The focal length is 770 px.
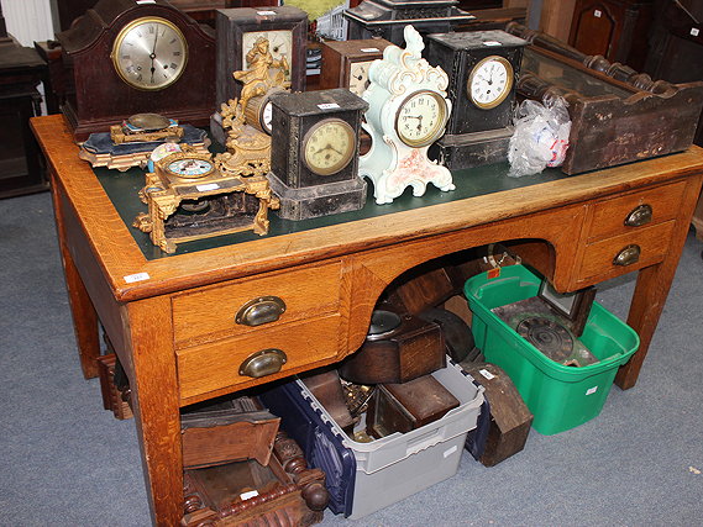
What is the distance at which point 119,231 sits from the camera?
6.02ft

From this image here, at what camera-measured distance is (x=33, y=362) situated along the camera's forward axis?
288 cm

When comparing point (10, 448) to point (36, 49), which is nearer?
point (10, 448)

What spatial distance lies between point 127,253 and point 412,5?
3.98 ft

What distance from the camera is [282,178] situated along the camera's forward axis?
6.40ft

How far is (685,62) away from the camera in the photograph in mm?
3854

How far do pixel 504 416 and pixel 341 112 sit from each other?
122 cm

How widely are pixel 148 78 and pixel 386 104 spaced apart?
29.3 inches

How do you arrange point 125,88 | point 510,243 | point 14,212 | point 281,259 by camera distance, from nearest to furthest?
1. point 281,259
2. point 125,88
3. point 510,243
4. point 14,212

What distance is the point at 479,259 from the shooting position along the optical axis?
9.99 ft

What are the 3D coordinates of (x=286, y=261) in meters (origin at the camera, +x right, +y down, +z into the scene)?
(-0.15, -0.01, 1.78)

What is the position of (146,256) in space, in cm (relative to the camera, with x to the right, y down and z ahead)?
(-46, -2, 174)

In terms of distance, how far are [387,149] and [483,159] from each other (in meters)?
0.36

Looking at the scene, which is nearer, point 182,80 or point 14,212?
point 182,80

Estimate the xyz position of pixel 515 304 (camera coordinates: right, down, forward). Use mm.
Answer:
(646, 160, 3002)

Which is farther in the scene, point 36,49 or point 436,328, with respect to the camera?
point 36,49

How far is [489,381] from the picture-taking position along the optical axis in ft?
8.61

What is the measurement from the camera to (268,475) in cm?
234

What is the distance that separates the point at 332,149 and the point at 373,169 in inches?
9.1

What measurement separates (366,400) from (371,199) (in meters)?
0.83

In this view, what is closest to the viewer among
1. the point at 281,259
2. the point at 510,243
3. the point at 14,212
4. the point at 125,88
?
the point at 281,259

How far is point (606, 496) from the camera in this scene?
2.49 meters

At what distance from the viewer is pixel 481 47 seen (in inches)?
83.3
